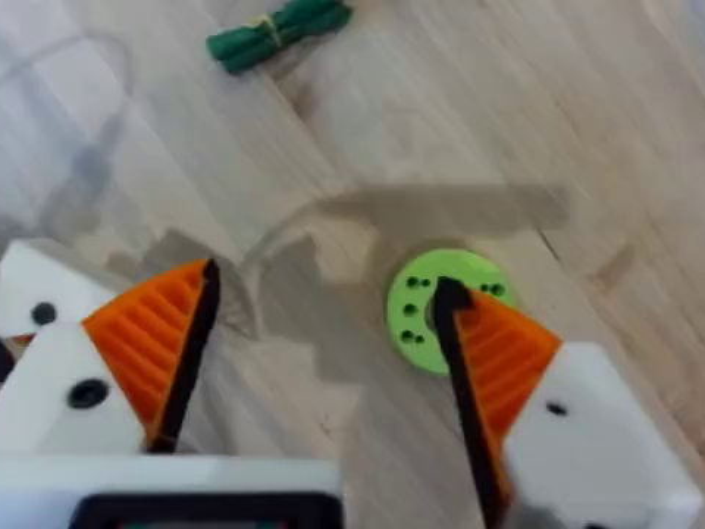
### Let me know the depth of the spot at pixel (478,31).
0.374 m

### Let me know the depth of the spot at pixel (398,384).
0.402 m

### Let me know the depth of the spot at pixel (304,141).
0.384 m

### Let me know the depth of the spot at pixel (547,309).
0.394 m

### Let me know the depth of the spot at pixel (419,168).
0.384 m

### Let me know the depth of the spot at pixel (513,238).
0.389 m

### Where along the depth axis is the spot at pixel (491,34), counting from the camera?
0.374 m

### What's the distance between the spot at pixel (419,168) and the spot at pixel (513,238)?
0.083 m

